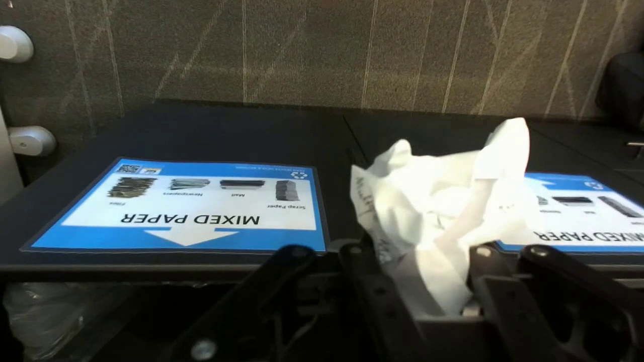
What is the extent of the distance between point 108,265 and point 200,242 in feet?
0.27

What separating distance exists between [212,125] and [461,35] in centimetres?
65.1

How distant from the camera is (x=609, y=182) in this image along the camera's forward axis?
0.61 meters

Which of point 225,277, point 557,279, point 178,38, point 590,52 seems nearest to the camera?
point 557,279

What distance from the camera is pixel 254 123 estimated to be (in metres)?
0.75

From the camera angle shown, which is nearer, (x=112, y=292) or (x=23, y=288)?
(x=23, y=288)

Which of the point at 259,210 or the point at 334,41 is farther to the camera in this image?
the point at 334,41

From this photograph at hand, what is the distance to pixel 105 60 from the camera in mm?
868

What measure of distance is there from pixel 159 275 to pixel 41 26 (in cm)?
80.9

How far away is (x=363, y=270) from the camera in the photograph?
11.4 centimetres

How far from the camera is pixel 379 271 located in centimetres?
11.5

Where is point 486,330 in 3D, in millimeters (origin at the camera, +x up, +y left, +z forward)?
(-37, -40, 91)

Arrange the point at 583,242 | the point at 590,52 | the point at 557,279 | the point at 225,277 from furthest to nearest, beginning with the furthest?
the point at 590,52 → the point at 583,242 → the point at 225,277 → the point at 557,279

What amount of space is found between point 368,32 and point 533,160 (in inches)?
18.85

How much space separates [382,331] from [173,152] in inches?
22.17

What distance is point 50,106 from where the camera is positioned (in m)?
0.90

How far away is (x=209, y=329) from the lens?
88mm

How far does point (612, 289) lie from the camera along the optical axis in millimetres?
107

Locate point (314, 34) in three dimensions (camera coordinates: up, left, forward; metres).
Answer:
(0.358, 0.023, 0.887)

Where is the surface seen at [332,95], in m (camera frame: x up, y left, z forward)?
(0.226, -0.024, 0.955)

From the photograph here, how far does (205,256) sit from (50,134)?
0.83 metres

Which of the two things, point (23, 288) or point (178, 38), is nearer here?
point (23, 288)

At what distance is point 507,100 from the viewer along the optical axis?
3.300ft
